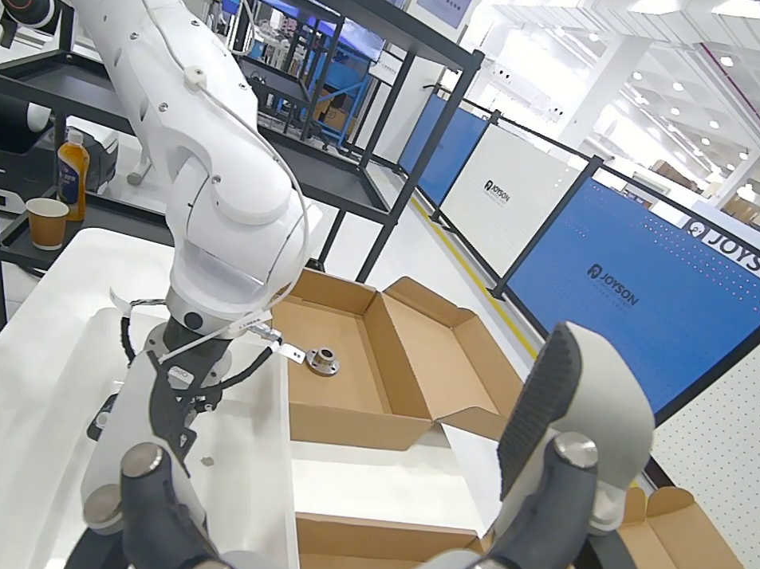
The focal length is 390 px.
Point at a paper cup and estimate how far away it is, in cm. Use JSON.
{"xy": [48, 216], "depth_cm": 69.2}
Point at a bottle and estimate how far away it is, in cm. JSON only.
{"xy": [72, 158], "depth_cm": 73.6}
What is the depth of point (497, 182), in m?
2.720
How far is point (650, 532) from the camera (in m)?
0.380
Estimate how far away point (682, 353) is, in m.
1.781
